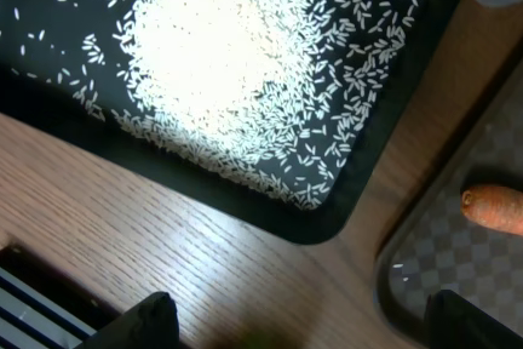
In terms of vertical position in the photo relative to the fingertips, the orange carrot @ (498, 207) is further up.
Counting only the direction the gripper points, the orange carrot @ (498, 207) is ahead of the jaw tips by 13.5 cm.
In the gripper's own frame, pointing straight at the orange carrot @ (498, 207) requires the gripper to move down.
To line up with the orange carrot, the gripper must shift right.
